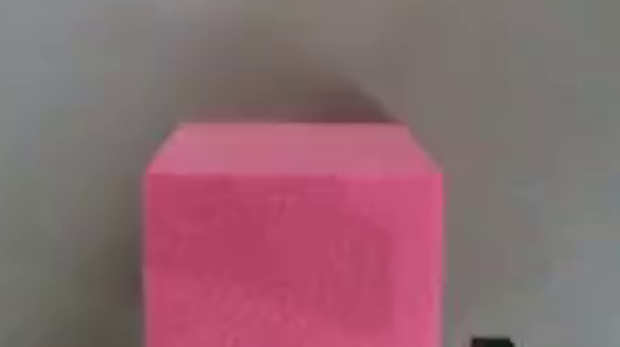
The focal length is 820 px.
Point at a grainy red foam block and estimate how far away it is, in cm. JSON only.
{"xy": [295, 235], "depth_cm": 15.2}
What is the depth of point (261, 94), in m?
0.218
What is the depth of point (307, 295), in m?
0.153
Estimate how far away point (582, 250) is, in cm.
22.3
